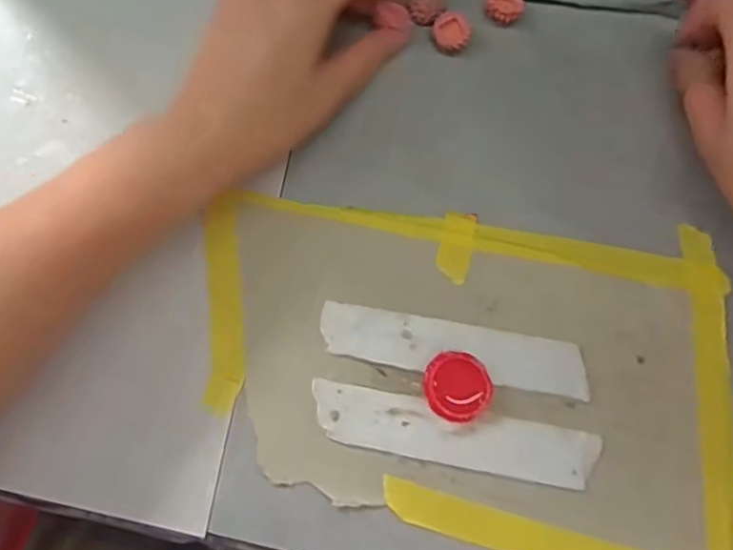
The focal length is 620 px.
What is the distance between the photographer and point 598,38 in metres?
0.334

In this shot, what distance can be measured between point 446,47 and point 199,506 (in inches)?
9.82

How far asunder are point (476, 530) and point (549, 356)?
0.260 feet

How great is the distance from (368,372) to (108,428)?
11.5cm

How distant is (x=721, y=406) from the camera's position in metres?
0.301

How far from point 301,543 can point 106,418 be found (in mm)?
96

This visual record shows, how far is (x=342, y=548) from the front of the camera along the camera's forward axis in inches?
10.74

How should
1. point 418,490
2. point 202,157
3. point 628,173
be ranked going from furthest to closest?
point 628,173 > point 418,490 > point 202,157

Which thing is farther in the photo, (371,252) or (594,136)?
(594,136)

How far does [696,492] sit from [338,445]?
147 mm

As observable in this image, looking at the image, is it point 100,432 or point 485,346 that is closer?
point 100,432

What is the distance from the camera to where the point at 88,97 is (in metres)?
0.306

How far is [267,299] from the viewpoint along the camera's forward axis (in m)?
0.286

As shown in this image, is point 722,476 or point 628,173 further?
point 628,173

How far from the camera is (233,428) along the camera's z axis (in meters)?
0.278

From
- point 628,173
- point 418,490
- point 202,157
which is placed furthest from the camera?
point 628,173

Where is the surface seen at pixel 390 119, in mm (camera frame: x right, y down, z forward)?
(12, -82, 323)

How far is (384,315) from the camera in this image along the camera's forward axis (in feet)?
0.956

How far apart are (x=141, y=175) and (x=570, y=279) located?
0.654ft

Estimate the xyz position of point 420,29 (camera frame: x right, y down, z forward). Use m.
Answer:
(0.028, -0.132, 0.323)

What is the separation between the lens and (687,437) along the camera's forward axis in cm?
29.7

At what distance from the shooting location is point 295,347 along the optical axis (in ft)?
0.936

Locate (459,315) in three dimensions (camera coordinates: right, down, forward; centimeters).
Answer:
(4.1, 1.6, 29.9)
